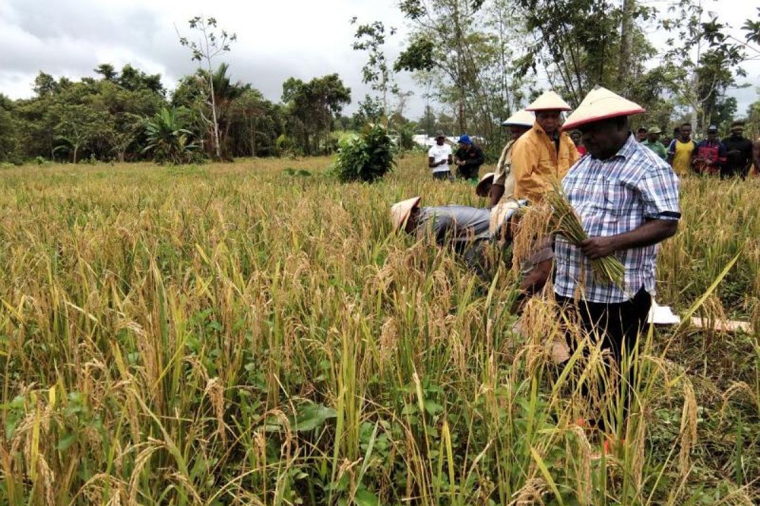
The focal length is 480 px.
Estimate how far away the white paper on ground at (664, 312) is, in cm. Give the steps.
Opposite edges: (647, 319), (680, 319)
Actual size ≈ 16.9 cm
Size in the image = 680 - 647 = 33 px
Depth = focal length × actual size / size in the image = 480 × 16.9 / 33 = 245.8 cm
